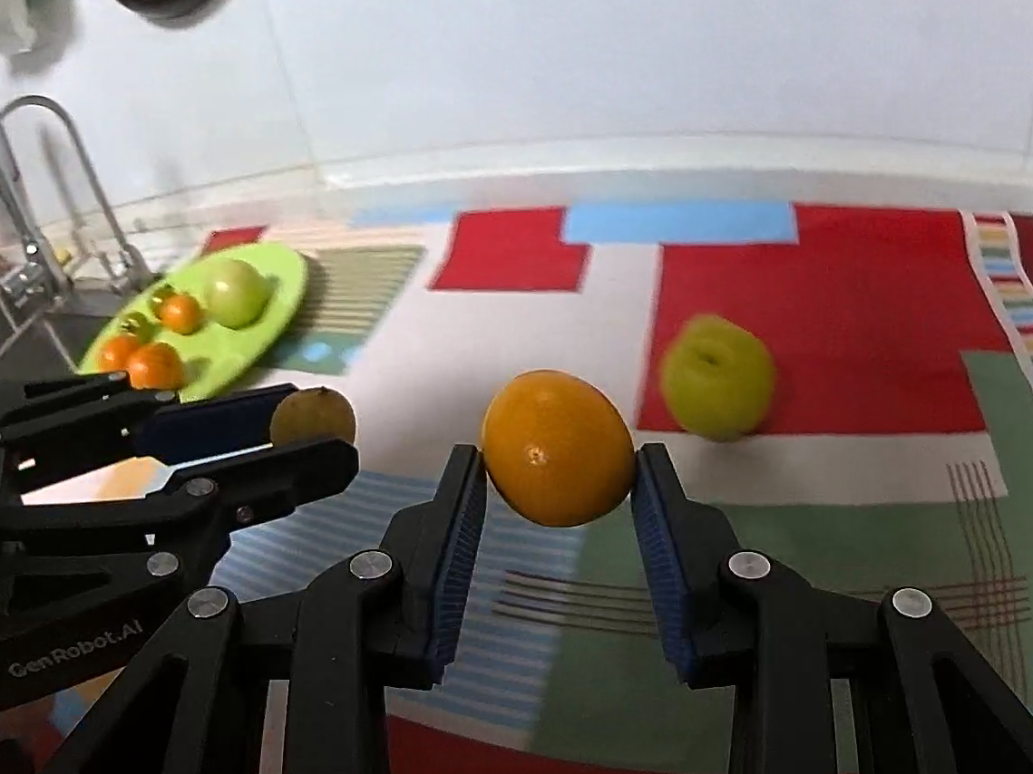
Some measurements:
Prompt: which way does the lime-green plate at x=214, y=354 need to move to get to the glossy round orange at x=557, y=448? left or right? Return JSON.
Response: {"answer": "right"}

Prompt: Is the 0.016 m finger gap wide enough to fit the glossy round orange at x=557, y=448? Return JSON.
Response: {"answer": false}

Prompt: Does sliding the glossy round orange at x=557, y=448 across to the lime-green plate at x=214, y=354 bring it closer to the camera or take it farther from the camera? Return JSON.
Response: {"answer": "farther"}

